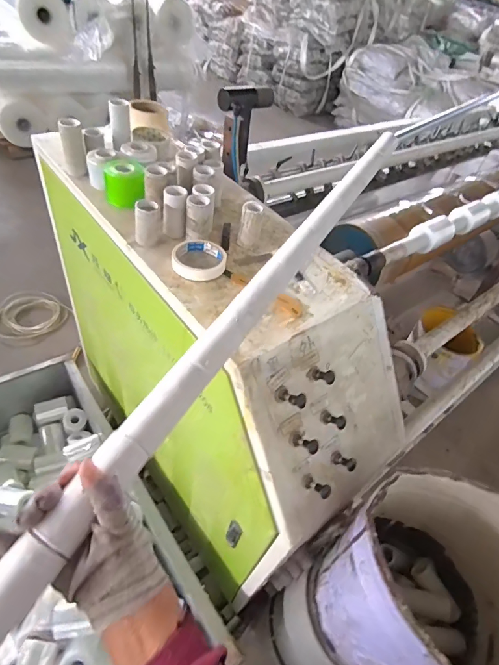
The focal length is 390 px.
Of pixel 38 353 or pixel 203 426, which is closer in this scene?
pixel 203 426

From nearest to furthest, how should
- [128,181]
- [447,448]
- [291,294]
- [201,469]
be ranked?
1. [291,294]
2. [128,181]
3. [201,469]
4. [447,448]

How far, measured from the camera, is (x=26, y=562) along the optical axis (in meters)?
0.291

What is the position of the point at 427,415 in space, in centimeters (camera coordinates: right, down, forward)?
(47.0, 22.1, 102.4)

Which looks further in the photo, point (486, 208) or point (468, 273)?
point (468, 273)

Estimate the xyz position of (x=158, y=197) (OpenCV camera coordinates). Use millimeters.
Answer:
(-164, -243, 697)

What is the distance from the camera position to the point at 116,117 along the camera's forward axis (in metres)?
0.823

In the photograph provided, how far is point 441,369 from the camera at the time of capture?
1.738 metres

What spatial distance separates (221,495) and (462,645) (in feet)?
1.946

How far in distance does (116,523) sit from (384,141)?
81.2cm

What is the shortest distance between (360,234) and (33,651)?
4.090ft

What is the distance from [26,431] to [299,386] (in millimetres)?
1182

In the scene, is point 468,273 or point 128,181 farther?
point 468,273

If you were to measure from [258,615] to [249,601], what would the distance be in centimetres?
4.3

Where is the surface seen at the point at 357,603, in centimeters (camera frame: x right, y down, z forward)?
(16.8, 42.3, 60.4)

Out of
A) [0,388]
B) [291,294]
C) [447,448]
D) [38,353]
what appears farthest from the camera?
[38,353]

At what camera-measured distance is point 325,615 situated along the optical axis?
737mm

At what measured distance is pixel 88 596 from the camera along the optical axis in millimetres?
303

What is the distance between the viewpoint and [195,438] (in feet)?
3.598

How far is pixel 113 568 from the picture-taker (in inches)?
12.11

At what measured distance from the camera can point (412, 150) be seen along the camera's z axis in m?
1.625

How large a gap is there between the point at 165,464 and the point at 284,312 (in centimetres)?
69.8

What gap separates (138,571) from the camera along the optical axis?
0.313m
